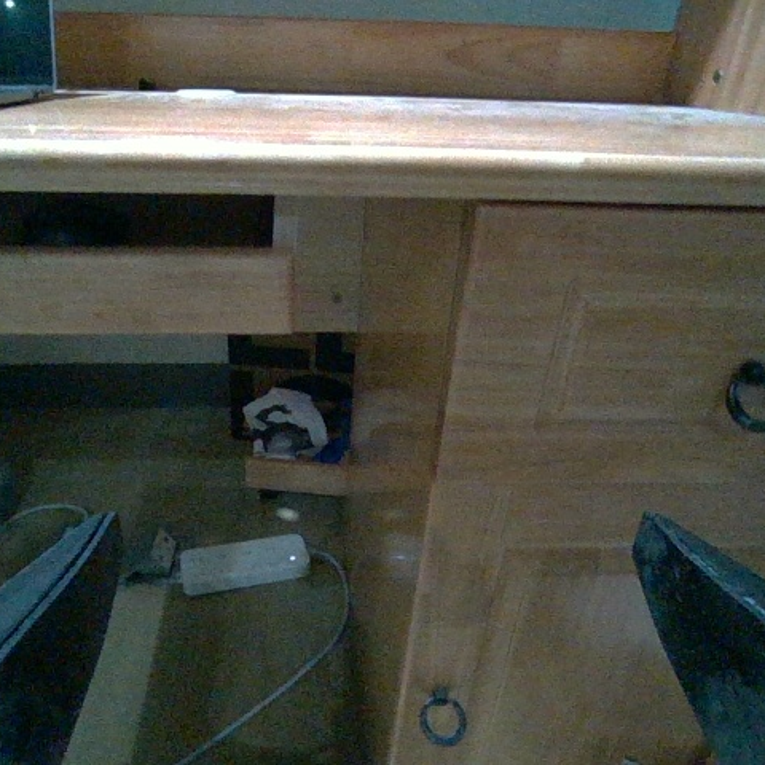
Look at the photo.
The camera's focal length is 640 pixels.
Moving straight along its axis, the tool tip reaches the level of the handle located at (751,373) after 287 mm.
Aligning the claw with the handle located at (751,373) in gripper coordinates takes 279 mm to the right and 127 mm down.
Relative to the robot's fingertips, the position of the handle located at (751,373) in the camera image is higher.
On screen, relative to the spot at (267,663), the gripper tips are higher.
